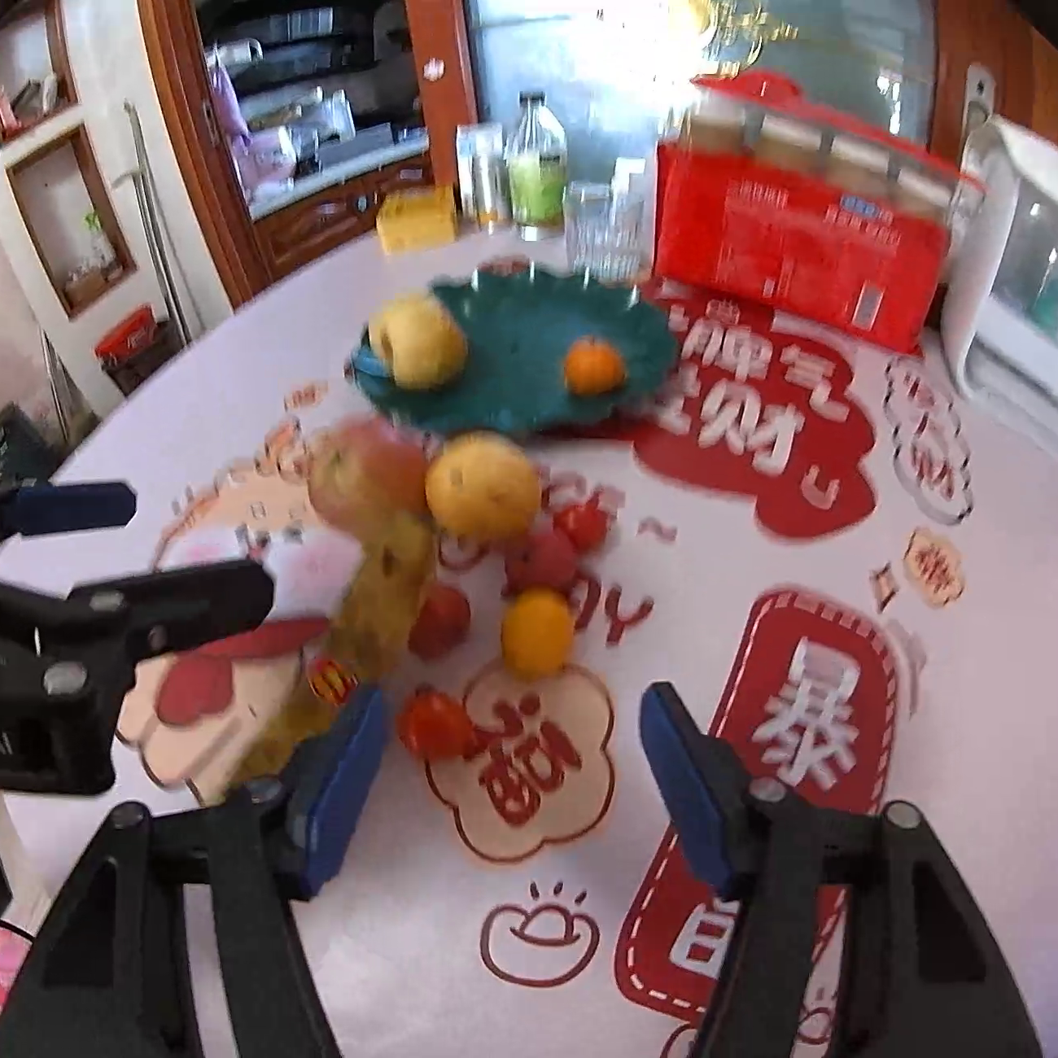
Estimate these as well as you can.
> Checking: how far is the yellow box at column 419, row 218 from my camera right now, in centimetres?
51.4 centimetres.
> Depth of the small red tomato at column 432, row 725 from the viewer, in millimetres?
187 millimetres.
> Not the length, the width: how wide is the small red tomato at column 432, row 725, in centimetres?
3.0 centimetres.
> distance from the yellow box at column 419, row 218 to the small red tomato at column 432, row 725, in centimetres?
60.2 centimetres.
